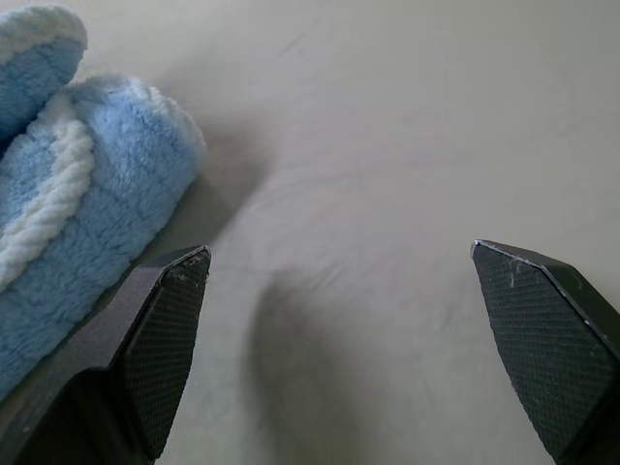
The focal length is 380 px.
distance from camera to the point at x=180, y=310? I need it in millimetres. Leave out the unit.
79
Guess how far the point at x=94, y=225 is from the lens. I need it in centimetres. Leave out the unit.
10.7
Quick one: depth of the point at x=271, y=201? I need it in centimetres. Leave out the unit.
13.9
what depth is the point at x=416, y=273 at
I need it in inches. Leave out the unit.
4.5
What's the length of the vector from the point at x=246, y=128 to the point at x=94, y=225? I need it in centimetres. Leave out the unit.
8.1
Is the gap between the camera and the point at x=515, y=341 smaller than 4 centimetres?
no
